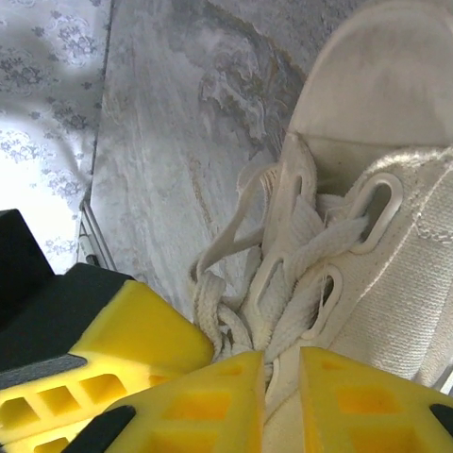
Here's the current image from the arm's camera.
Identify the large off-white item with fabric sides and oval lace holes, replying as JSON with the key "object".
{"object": "shoe"}
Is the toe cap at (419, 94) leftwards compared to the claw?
no
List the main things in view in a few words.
Shoe, laces, yellow-and-black gripper, marbled surface, floral-patterned material
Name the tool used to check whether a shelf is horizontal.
A spirit level
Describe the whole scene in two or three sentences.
An off-white lace-up shoe rests on a grey, marbled surface, with yellow and black gripper parts in the foreground. Pale material with a small floral pattern is visible at the upper left.
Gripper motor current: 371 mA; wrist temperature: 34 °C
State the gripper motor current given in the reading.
The gripper motor current is 371 mA.
